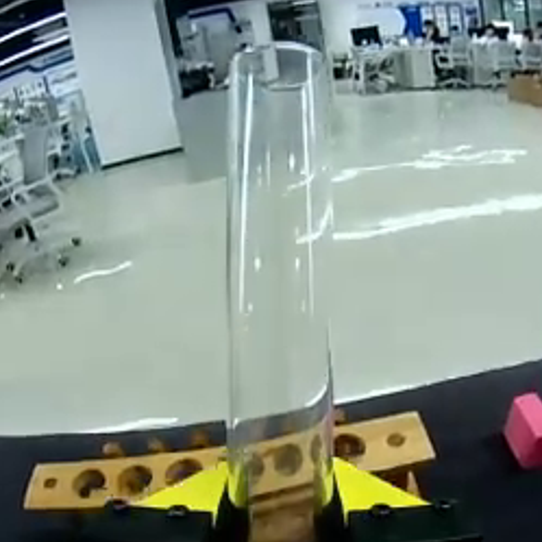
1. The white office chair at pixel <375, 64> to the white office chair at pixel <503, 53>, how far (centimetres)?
193.2 centimetres
